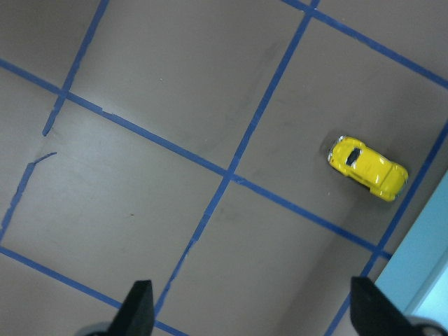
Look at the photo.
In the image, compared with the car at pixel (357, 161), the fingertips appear lower.
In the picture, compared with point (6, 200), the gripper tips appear lower.
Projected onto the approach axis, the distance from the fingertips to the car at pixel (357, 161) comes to 0.260 m.
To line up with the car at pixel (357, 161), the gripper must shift right.
